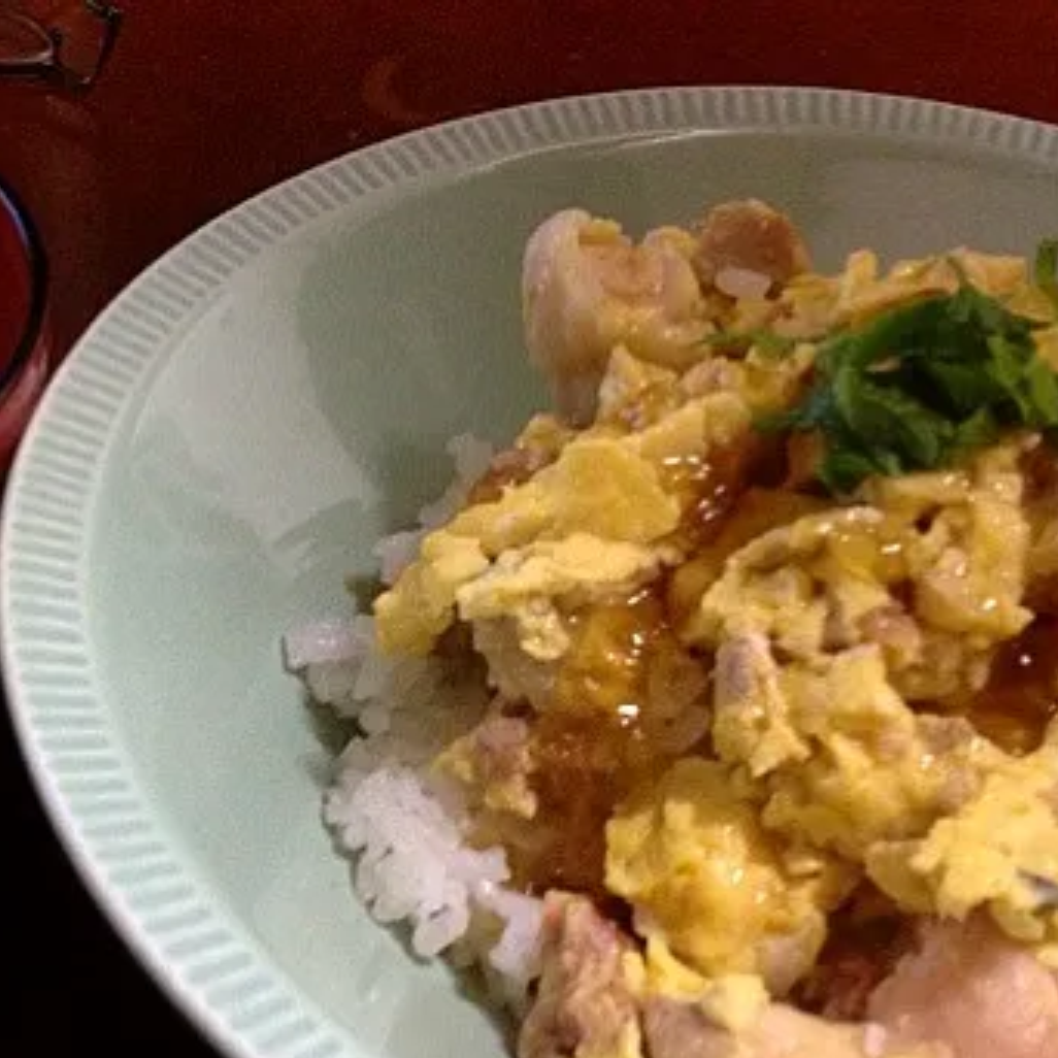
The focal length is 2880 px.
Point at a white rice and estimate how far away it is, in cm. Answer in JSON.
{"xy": [409, 790], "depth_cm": 42.4}
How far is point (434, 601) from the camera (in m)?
0.415
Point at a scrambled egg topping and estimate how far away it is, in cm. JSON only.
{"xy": [839, 641], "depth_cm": 38.5}
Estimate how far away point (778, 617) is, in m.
0.388
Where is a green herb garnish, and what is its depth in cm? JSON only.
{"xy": [948, 391], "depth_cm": 39.8}
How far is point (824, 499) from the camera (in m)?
0.400
